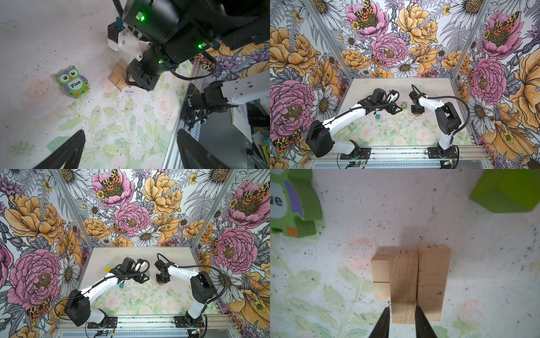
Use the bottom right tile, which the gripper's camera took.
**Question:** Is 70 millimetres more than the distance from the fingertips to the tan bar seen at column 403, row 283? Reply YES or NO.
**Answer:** YES

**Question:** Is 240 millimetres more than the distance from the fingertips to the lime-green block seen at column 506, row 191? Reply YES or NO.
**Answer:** YES

